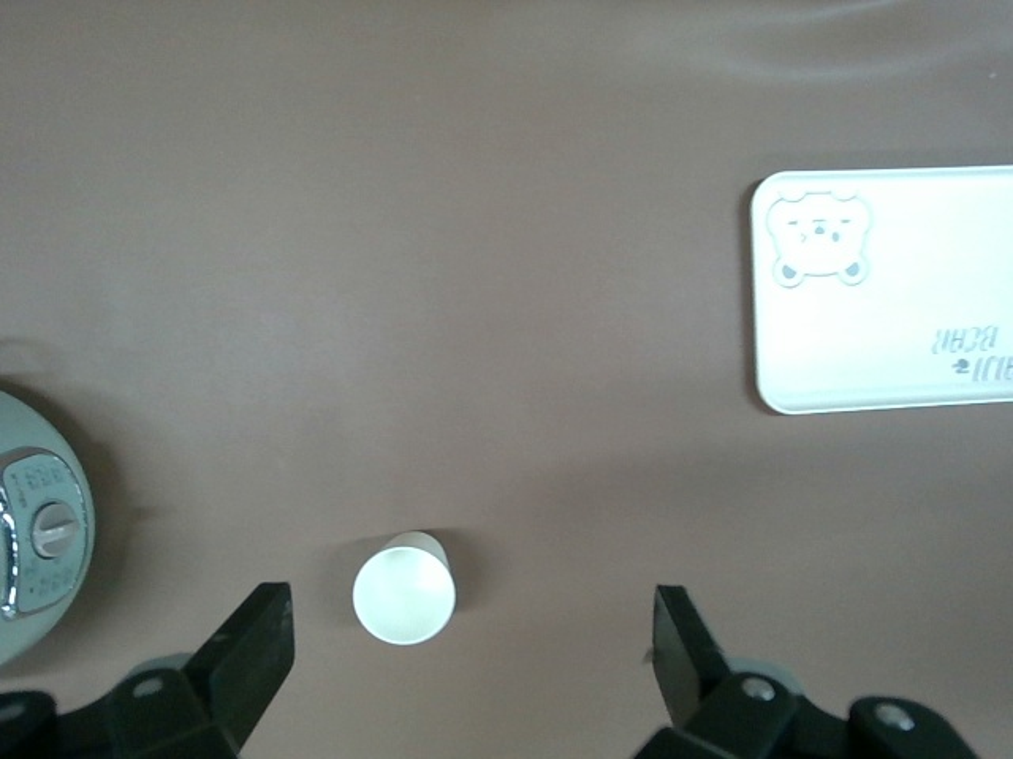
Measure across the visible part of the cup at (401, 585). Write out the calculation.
Physical size ≈ 7.8 cm
Opposite edges: (372, 556), (442, 626)
Apparent size = √((442 - 372)² + (626 - 556)²) = 99 px
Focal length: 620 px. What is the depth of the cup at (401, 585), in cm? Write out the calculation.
Distance = focal length × physical size / apparent size = 620 × 7.8 / 99 = 48.8 cm
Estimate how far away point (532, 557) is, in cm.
56.0
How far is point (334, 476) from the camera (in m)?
0.546
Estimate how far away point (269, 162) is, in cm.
53.2
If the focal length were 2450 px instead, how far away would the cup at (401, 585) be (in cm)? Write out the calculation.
Distance = focal length × physical size / apparent size = 2450 × 7.8 / 99 = 193.0 cm
